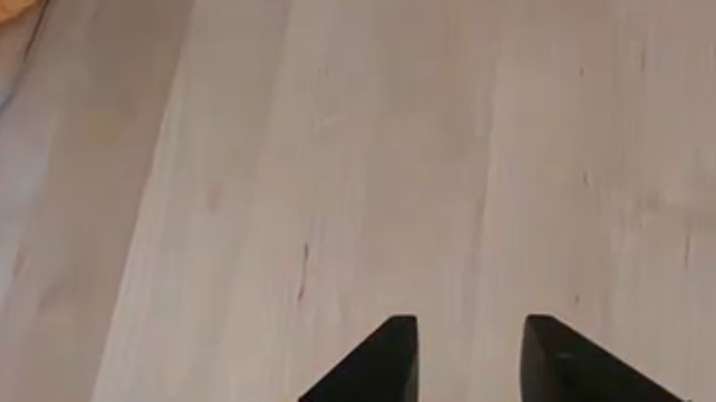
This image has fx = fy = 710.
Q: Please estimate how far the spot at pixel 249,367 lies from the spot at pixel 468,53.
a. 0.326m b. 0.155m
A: b.
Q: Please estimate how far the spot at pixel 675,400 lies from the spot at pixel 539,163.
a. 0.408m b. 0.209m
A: b.
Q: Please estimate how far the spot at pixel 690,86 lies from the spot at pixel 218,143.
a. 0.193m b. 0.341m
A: a.
